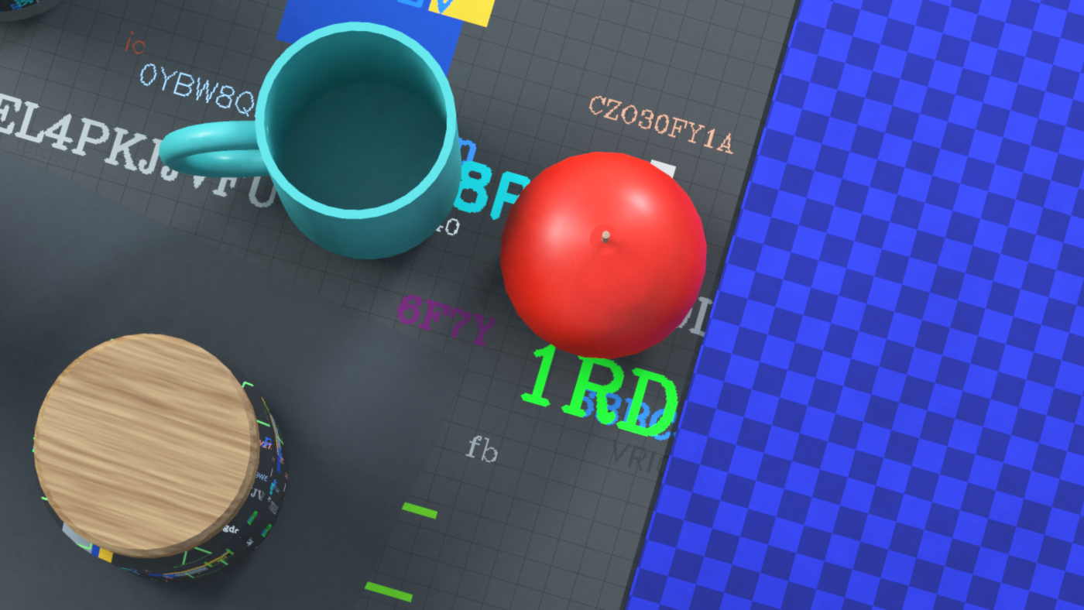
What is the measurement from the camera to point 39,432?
1044 millimetres

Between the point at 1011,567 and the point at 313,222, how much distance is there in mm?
1048

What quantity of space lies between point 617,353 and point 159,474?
0.171 meters

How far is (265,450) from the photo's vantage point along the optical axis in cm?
106.2

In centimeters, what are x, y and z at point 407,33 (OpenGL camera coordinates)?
(-4.9, 9.9, -116.8)

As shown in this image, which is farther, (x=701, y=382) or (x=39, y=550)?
(x=701, y=382)

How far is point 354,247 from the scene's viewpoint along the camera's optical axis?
3.709 ft

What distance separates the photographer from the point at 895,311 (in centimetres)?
208.3

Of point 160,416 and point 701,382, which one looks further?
point 701,382

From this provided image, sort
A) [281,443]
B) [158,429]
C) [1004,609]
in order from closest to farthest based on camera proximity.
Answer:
[158,429] < [281,443] < [1004,609]

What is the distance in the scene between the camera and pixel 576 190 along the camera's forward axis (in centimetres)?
109.7

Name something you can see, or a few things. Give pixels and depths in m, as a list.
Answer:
- mug (344, 140): 1.158 m

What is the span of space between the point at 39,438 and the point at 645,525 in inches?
8.92

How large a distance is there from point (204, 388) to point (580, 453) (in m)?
0.161

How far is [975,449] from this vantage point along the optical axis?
2.070 m

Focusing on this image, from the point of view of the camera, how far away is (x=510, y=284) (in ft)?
3.642

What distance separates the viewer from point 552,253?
1093 mm

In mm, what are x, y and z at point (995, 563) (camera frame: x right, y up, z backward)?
(292, -166, -2059)
